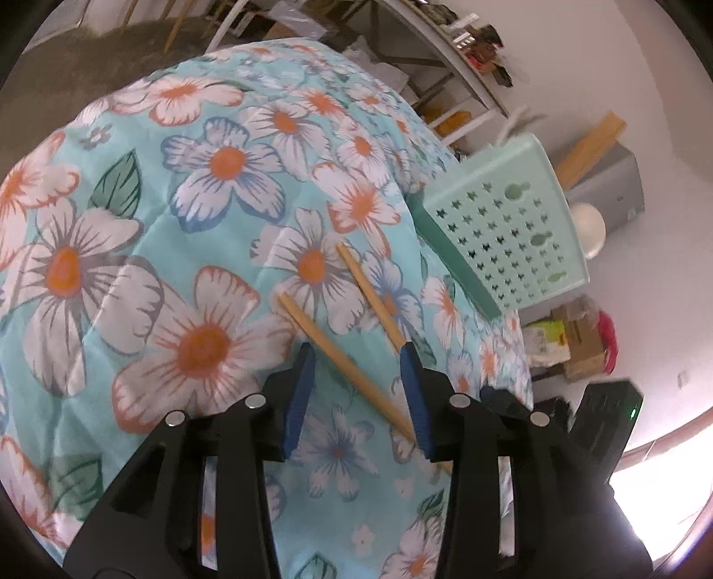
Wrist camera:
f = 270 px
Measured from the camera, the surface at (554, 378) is 145.1 cm away.
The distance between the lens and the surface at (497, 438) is 6.4 cm.
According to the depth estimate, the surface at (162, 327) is 7.5 cm from the camera.
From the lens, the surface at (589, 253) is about 21.3 cm away.
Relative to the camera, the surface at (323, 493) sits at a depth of 8.9 cm.
